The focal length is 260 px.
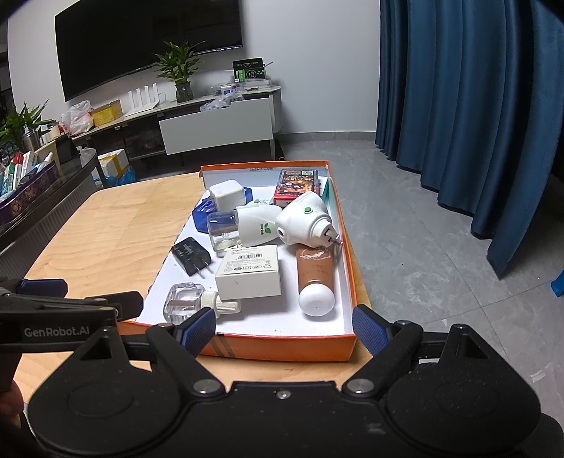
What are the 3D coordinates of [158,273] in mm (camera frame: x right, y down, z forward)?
(-163, 33, 314)

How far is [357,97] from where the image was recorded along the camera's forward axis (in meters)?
1.593

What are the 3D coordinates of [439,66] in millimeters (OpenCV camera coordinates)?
(731, -854, 848)

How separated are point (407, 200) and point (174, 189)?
1.058 metres

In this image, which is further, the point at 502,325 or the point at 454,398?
the point at 502,325

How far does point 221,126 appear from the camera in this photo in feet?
4.134

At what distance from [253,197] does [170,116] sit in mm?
1238

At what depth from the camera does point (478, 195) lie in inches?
36.83

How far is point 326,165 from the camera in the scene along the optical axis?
1.411 ft

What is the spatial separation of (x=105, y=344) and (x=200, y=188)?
0.460m

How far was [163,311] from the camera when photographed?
244 millimetres

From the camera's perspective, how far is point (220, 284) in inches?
9.32

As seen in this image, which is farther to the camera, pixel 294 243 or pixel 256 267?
pixel 294 243

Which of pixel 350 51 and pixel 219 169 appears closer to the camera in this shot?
pixel 219 169

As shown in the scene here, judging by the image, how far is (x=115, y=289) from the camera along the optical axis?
294 mm

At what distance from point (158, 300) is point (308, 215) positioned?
0.199m

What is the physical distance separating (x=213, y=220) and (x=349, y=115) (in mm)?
1762

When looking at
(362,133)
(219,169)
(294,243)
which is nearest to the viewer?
(294,243)

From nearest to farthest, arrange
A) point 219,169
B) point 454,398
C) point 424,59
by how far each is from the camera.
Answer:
1. point 454,398
2. point 219,169
3. point 424,59

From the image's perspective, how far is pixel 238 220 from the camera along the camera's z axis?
30.8 centimetres

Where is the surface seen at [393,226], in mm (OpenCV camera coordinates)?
(449, -89, 1005)

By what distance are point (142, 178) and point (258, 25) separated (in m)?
1.283

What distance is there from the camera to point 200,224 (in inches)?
14.45
